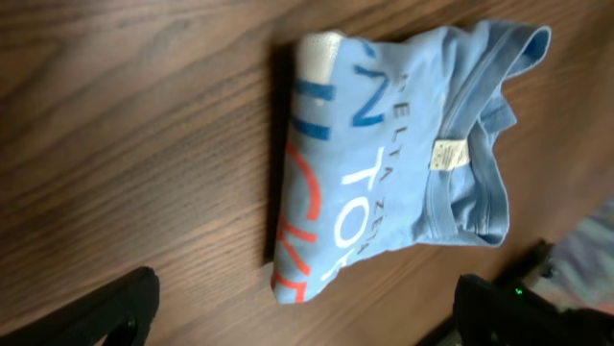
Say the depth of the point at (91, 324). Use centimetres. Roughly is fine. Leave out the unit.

7

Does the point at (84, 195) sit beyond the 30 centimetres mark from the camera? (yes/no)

No.

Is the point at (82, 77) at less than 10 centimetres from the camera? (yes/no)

No.

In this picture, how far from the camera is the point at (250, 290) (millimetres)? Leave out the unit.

248

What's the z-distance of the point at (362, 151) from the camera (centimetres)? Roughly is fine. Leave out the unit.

19

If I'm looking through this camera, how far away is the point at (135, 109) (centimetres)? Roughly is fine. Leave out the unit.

16

